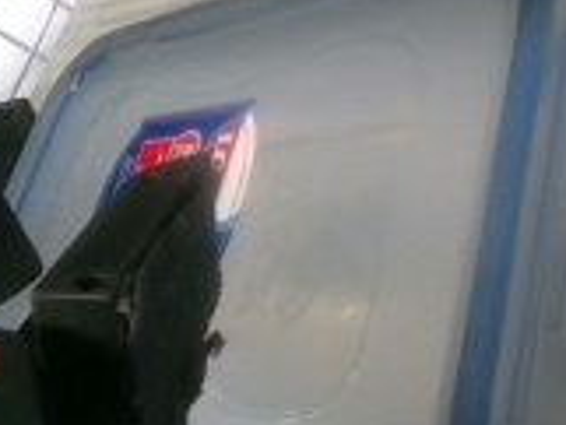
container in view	Yes
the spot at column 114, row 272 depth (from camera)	7.1 centimetres
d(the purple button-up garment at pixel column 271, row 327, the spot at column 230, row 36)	Purple button-up garment not visible
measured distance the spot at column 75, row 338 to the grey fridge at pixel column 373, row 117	Not in the image
